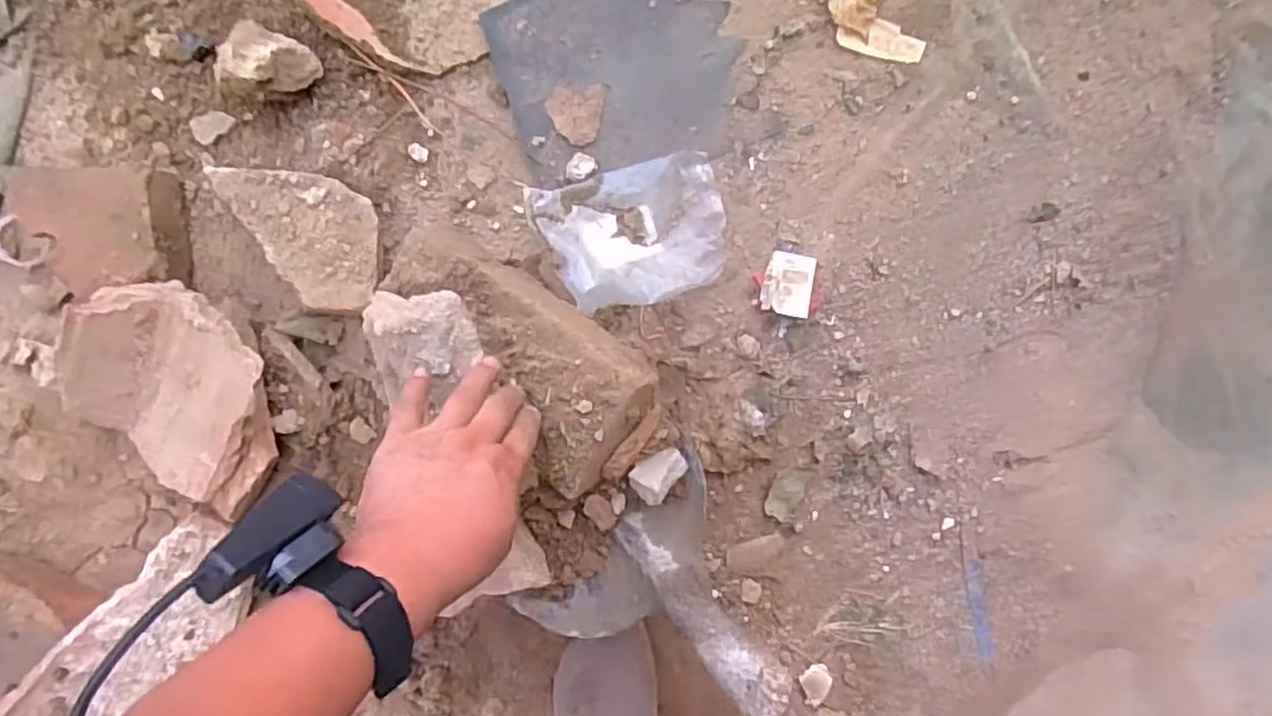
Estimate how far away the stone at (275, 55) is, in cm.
56.1
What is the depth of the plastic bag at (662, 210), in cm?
60.8
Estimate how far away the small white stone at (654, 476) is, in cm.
55.3
